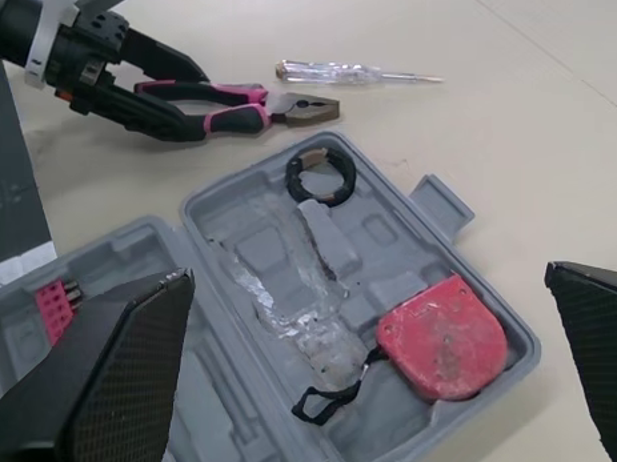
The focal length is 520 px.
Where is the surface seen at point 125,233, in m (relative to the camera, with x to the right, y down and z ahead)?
(-0.107, 0.002, 0.308)

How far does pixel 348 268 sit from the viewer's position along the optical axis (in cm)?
29.0

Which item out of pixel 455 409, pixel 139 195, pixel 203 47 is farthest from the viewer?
pixel 203 47

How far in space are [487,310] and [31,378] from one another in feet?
0.782

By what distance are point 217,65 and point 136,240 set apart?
178 mm

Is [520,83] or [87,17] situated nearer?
[87,17]

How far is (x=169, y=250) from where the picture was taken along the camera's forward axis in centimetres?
30.0

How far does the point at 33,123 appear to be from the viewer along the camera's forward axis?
0.396 meters

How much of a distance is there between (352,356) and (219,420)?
7.1 centimetres

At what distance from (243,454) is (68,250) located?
0.171 metres

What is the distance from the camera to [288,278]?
292 millimetres

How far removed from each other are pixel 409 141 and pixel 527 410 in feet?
0.606

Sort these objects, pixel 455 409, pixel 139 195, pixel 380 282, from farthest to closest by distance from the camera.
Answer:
pixel 139 195 → pixel 380 282 → pixel 455 409

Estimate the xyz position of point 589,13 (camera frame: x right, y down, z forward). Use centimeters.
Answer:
(23.0, -17.8, 41.9)

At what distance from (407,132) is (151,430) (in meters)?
0.309

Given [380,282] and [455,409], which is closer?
[455,409]

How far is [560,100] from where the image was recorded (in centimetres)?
36.4

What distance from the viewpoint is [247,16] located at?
454 millimetres

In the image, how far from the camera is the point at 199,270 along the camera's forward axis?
0.291 m

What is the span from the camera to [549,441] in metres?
0.235

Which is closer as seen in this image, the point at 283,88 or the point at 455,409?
the point at 455,409

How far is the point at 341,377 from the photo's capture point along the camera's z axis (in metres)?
0.257

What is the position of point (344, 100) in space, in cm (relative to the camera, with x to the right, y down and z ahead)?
(2.6, -9.5, 38.1)
